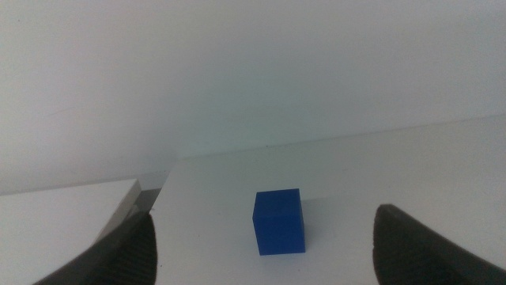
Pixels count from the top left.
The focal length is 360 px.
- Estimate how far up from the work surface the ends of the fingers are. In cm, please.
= 19.6
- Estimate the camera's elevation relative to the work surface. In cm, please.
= 27.3
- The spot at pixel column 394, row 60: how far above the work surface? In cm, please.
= 12.2
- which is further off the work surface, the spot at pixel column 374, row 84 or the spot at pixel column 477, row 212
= spot at pixel column 374, row 84
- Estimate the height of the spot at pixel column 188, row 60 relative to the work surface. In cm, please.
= 17.5
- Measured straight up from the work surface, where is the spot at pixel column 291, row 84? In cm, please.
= 10.9
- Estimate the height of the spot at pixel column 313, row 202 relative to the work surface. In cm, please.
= 0.0
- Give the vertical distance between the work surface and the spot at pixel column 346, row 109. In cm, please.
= 5.0
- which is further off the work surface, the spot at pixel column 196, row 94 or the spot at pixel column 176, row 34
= spot at pixel column 176, row 34
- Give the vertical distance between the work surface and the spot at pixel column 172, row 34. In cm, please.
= 21.9
